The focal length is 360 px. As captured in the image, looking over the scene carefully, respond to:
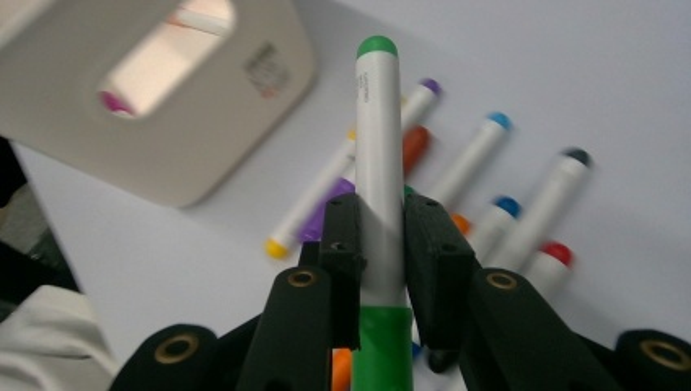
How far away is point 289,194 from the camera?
0.246 meters

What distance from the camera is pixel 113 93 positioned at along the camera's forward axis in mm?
343

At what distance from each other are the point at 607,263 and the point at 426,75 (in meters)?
0.158

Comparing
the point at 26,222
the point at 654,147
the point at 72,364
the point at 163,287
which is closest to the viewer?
the point at 654,147

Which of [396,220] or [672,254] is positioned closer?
[396,220]

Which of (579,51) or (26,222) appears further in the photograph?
(26,222)

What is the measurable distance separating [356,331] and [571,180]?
0.159 metres

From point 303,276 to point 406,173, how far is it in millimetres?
158

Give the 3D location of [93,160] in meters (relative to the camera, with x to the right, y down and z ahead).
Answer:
(-0.138, -0.019, 0.192)

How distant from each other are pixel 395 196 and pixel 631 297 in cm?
14.0

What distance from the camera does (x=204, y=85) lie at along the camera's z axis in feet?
0.671

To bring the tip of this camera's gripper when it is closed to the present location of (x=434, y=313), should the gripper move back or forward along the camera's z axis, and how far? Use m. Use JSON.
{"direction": "back", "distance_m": 0.038}

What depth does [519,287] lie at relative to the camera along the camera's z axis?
6.7cm

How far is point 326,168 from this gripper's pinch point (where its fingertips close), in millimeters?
120

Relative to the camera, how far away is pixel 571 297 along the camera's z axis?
0.170m

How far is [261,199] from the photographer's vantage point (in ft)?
0.824

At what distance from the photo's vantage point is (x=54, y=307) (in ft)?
1.235

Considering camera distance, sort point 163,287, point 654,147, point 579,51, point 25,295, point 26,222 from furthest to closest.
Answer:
point 26,222 > point 25,295 > point 163,287 > point 579,51 > point 654,147

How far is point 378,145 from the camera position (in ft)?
0.372

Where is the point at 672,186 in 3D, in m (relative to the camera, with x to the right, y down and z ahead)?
(0.163, -0.005, 0.176)

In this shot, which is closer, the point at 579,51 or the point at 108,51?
the point at 108,51

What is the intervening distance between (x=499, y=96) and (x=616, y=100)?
0.205 ft

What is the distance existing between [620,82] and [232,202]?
25.9cm

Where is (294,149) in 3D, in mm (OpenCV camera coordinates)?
(-38, -34, 260)

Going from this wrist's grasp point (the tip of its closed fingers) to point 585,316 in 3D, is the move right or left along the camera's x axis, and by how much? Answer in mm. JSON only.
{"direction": "right", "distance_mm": 104}

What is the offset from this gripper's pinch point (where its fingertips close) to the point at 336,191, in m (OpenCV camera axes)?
(-0.014, -0.009, 0.108)

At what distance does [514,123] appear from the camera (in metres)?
0.215
